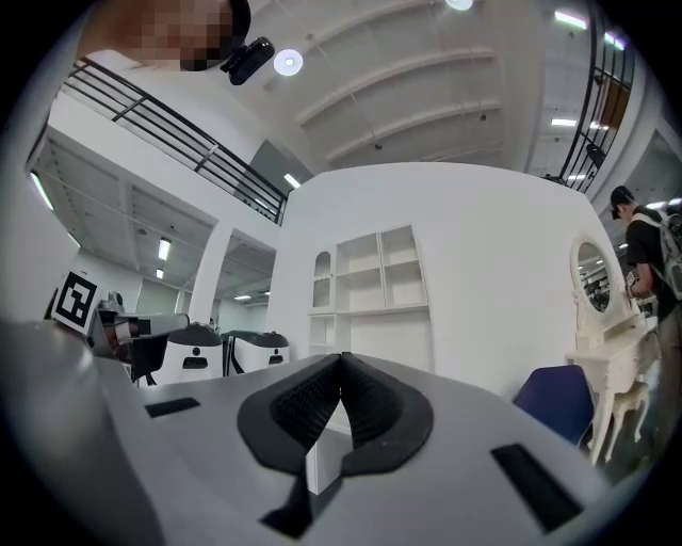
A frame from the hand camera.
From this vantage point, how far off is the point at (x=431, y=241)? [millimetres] About 1231 mm.
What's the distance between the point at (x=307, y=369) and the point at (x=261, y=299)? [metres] 5.875 m
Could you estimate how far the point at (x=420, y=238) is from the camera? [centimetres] About 128.6 cm from the camera.
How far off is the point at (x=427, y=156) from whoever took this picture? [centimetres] About 392.2 cm.
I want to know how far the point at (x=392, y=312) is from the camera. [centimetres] Around 122.9 cm.
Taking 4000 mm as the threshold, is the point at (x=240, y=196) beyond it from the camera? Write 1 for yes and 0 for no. 0
